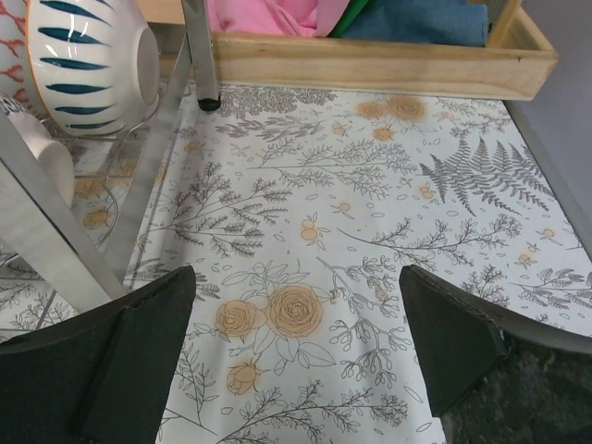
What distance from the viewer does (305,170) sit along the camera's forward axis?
33.1 centimetres

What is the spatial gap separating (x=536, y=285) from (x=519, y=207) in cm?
7.8

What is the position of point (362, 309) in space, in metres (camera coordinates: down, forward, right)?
(0.059, 0.256, 0.044)

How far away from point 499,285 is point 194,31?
0.326m

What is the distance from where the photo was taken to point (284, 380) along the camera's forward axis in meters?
0.226

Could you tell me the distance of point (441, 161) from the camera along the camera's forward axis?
13.74 inches

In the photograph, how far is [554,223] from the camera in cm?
31.3

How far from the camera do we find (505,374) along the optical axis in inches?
2.87

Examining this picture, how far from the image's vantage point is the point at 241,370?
22.7cm

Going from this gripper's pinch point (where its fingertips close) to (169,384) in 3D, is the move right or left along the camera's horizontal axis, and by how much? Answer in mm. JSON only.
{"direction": "left", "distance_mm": 43}

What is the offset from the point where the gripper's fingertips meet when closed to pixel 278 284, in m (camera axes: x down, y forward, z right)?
(0.024, 0.114, -0.014)

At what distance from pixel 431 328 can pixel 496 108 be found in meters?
0.377

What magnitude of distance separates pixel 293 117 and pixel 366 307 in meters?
0.213

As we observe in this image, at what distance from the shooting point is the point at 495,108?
0.403 metres

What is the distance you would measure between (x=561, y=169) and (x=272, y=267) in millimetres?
304

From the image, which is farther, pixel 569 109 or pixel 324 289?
pixel 569 109

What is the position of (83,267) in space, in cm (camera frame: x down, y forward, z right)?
(1.5, 12.7, -7.6)

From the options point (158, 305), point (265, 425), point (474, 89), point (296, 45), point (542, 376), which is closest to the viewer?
point (542, 376)

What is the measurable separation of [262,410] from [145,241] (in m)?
0.150

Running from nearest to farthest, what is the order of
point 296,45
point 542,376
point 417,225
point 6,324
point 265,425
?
1. point 542,376
2. point 265,425
3. point 6,324
4. point 417,225
5. point 296,45

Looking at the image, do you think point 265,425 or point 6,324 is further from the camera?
point 6,324

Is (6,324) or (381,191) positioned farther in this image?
(381,191)

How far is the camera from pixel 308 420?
8.40 inches

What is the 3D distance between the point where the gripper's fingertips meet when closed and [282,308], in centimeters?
11.1

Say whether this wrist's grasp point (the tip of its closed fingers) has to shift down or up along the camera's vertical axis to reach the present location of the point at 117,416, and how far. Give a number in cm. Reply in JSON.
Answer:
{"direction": "down", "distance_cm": 2.7}

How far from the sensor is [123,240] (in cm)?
20.2

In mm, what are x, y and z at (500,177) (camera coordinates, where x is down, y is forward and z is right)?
(-47, 341, 192)
